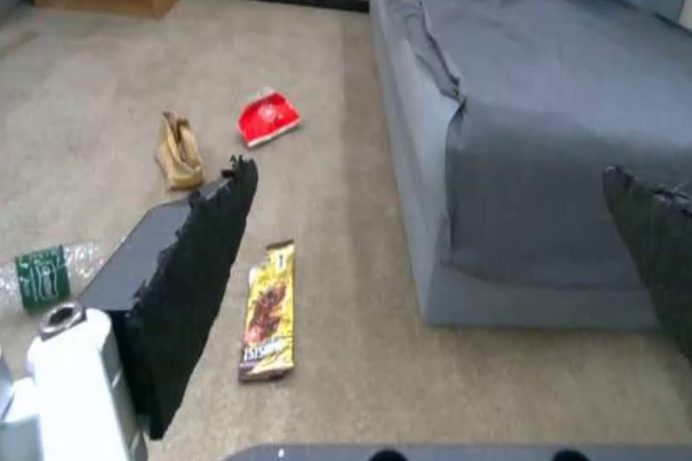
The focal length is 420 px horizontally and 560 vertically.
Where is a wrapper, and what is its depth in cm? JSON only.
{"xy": [269, 311], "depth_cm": 65.7}
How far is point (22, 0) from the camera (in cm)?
140.1
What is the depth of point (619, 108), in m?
0.59
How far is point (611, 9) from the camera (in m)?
1.07
